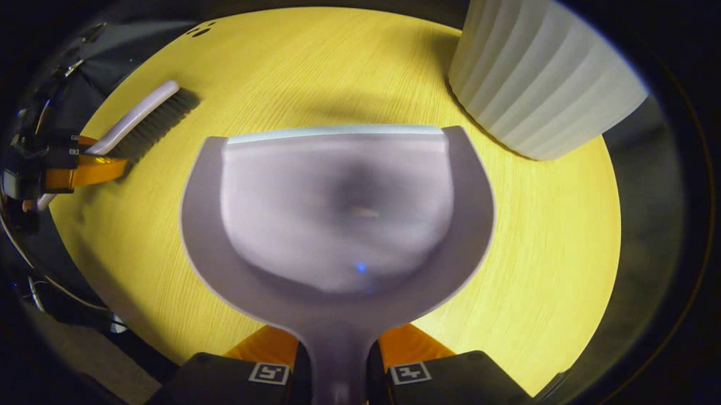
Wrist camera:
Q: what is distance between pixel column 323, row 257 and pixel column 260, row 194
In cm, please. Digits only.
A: 6.9
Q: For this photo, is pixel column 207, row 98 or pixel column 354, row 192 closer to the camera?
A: pixel column 354, row 192
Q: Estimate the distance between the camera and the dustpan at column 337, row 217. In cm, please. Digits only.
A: 15.6
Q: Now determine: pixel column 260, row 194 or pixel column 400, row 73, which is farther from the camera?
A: pixel column 400, row 73
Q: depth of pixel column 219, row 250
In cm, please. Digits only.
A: 12.9
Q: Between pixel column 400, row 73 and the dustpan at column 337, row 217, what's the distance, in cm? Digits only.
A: 22.1
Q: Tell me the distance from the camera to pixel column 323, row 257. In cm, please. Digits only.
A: 14.9
